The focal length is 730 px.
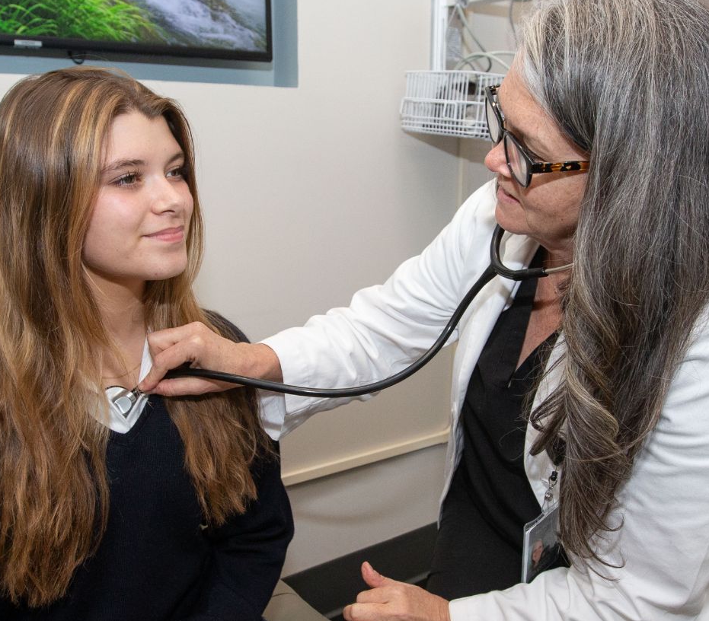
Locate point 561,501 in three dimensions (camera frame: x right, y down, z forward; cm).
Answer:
(26, 24, 90)

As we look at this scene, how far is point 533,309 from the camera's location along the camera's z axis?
3.71 feet

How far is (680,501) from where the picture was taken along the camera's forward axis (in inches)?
32.7

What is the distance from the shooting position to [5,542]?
0.89 metres

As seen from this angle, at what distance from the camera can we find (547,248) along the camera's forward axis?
1065mm

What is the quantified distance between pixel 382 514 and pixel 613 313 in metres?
1.29

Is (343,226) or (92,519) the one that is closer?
(92,519)

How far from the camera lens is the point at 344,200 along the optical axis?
1.72 m

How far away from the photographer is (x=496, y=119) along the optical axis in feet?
3.05

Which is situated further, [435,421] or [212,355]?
[435,421]

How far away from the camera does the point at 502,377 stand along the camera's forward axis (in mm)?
1108

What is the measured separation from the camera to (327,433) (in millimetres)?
1774

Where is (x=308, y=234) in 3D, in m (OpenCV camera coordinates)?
(-0.11, -0.17, 1.67)

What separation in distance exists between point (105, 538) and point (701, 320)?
0.79 m

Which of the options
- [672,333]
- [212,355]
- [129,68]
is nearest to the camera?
[672,333]

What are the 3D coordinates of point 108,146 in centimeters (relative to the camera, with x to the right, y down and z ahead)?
(-31, -20, 90)

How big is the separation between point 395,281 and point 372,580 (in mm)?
501

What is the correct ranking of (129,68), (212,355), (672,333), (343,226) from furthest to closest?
(343,226) > (129,68) > (212,355) > (672,333)

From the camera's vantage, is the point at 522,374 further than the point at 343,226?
No

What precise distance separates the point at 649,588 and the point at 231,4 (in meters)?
1.27

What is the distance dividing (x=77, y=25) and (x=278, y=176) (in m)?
0.49

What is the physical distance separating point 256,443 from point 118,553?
0.26 m

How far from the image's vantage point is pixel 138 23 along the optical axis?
1367mm
